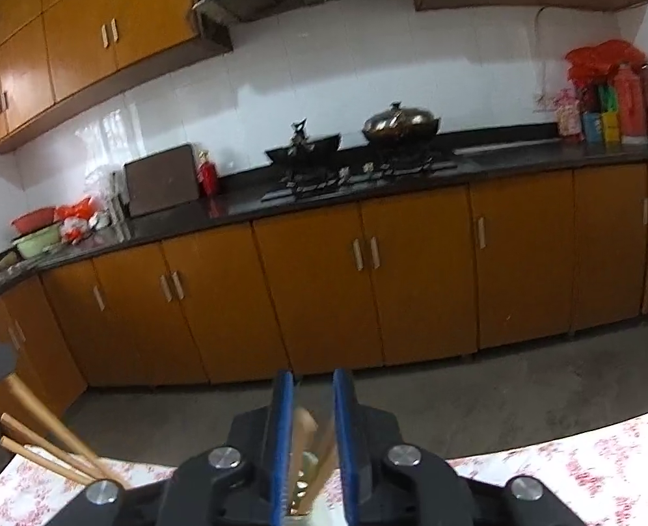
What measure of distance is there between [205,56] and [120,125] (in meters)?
0.620

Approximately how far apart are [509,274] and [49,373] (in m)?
2.049

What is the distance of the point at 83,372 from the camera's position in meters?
1.751

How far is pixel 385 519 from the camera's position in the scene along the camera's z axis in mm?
66

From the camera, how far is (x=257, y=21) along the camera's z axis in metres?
1.648

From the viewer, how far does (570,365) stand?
4.345 feet

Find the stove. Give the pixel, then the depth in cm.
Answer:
(360, 178), 142.9 cm

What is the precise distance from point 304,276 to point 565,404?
1.054 m

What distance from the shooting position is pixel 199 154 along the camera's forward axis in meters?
1.888

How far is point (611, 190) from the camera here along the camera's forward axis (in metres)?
1.189

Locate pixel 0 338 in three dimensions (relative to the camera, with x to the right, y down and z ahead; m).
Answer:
(-1.378, 0.303, 1.268)

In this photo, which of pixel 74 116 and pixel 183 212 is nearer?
pixel 183 212

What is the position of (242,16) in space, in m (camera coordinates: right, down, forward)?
(-0.359, -1.125, 1.541)

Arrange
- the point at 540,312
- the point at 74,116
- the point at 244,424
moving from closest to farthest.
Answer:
the point at 244,424 < the point at 540,312 < the point at 74,116

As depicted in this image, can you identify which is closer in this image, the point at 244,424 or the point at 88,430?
the point at 244,424

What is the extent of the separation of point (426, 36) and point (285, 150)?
0.895 m

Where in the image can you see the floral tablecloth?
(639, 484)

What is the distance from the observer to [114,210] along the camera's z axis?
1929 millimetres

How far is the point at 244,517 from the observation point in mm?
65
